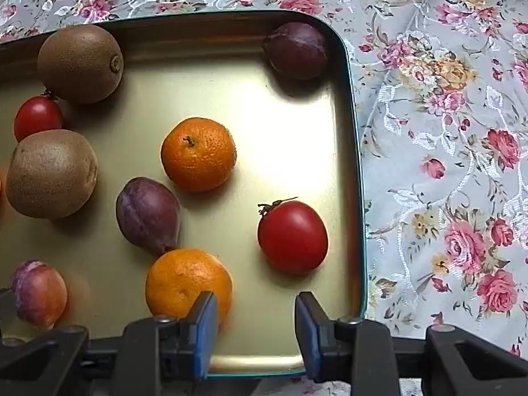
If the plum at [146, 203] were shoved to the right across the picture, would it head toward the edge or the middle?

the middle

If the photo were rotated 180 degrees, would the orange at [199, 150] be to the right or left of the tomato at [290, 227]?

right

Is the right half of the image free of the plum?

yes

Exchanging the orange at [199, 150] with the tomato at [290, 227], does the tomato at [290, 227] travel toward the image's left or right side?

left

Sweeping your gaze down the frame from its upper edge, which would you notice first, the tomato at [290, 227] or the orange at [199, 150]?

the orange

